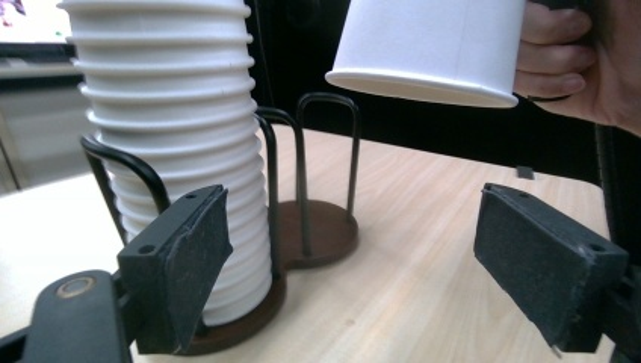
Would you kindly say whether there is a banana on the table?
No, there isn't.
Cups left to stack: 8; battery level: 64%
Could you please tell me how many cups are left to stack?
There are 8 cups left to stack.
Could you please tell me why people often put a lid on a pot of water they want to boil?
A lid keeps the heat in, so the water boils sooner.
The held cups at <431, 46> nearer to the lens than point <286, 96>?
yes
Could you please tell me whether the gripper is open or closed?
It is open.
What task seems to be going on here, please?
Paper cups seem to be getting handled or stacked at a cup holder.
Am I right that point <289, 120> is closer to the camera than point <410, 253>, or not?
yes
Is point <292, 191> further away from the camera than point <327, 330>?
yes
